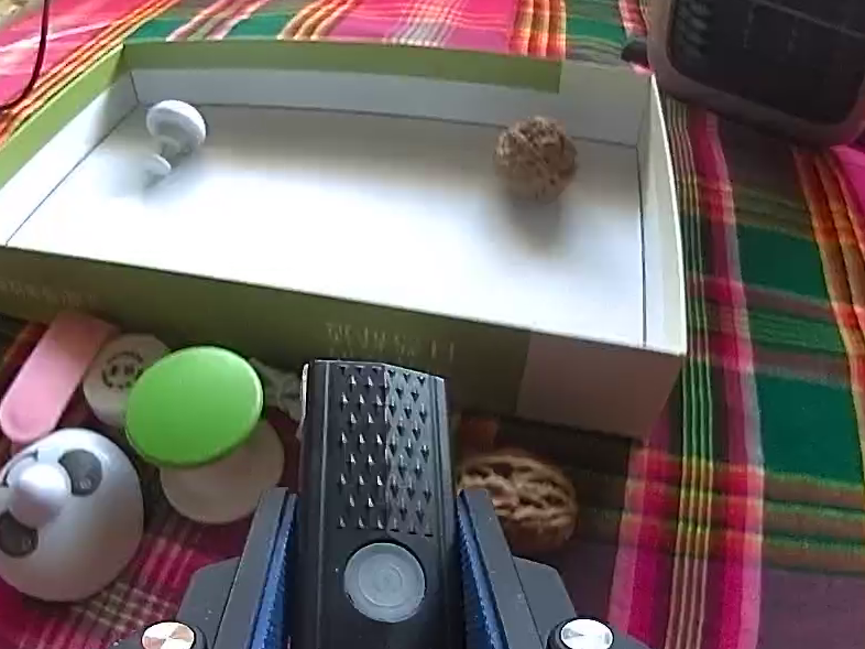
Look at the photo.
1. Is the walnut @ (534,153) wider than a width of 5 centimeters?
No.
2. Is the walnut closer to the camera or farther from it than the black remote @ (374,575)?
Farther.
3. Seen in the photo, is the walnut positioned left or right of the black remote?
Right.
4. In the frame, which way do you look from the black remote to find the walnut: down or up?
Up.
